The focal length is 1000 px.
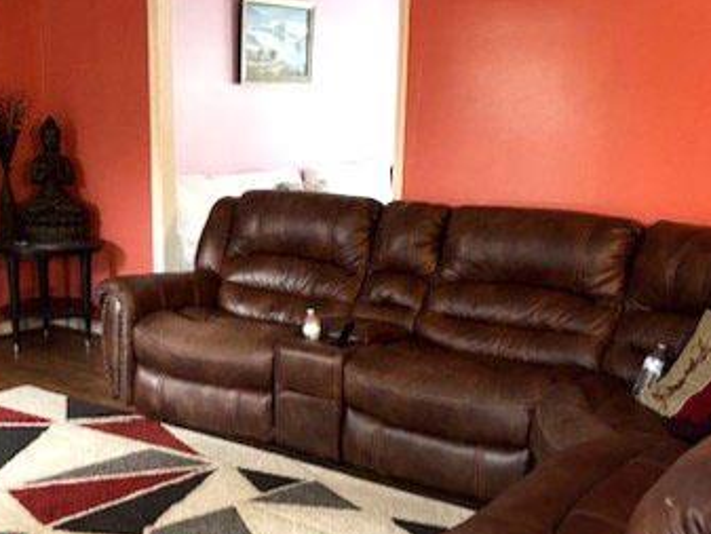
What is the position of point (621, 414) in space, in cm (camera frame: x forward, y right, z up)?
(304, 79, -44)

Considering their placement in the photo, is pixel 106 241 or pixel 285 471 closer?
pixel 285 471

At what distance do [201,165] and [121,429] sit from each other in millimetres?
2585

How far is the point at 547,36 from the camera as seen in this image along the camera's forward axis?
4073 millimetres

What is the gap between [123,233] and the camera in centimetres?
554

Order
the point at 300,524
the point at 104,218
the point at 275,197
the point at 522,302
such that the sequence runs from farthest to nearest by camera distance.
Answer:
the point at 104,218 → the point at 275,197 → the point at 522,302 → the point at 300,524

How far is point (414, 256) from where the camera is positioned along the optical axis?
13.4ft

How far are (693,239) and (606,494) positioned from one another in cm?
144

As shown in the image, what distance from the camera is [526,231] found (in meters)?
3.85

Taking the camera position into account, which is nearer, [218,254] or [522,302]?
[522,302]

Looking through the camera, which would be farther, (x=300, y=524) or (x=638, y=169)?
(x=638, y=169)

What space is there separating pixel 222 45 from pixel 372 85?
5.63ft

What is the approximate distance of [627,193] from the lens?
157 inches

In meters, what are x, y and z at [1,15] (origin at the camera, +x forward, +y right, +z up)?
(5.47, -1.96, 1.39)

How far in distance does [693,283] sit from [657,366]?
36 cm

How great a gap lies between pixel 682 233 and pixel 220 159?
3464 mm

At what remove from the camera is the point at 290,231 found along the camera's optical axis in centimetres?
440

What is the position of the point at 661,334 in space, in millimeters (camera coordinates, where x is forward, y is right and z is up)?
(3426, 1017, -230)

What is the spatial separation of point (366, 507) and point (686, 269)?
4.42 ft

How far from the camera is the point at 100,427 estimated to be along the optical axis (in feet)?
13.1

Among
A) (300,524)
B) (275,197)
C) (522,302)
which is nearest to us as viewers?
(300,524)

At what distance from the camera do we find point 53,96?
5712 millimetres

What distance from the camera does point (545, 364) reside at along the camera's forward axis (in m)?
3.55
